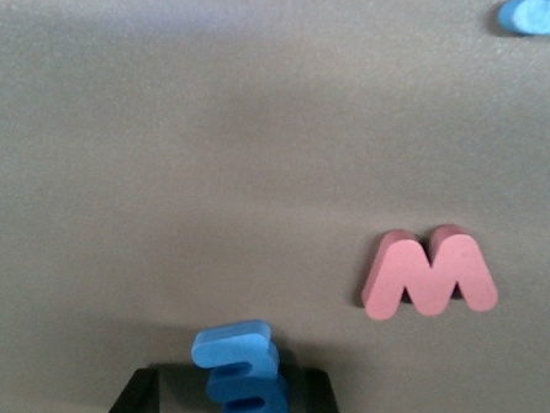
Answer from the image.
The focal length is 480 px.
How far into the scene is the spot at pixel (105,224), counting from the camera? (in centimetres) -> 13.5
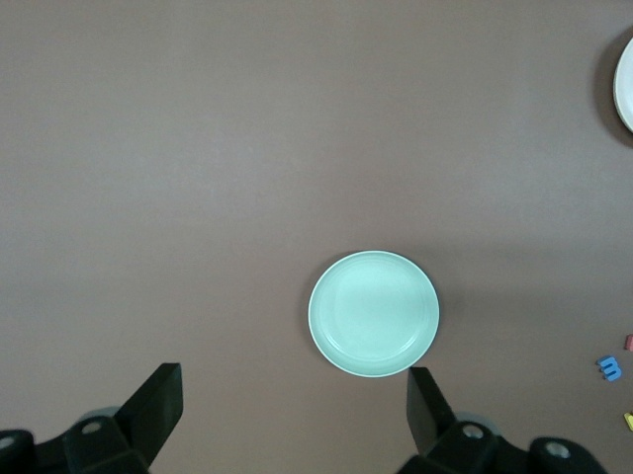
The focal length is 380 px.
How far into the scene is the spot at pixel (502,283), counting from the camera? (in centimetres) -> 60.4
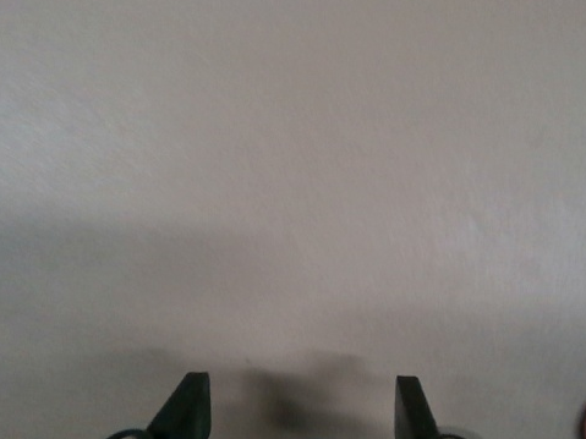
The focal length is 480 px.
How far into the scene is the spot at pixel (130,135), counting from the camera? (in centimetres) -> 19.2
